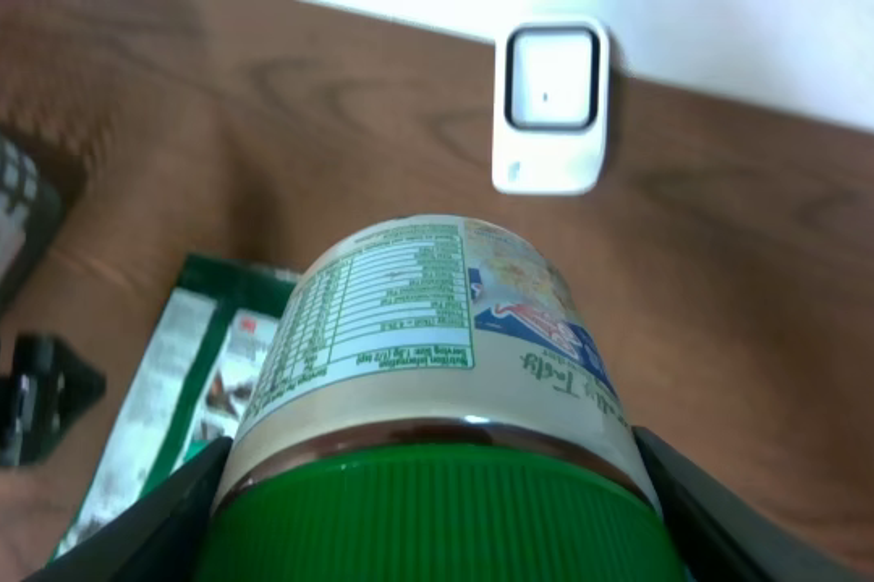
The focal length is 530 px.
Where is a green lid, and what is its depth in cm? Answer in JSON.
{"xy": [413, 511], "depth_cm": 5.5}
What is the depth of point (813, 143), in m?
0.455
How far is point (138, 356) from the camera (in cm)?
47.0
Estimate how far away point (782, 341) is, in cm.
41.2
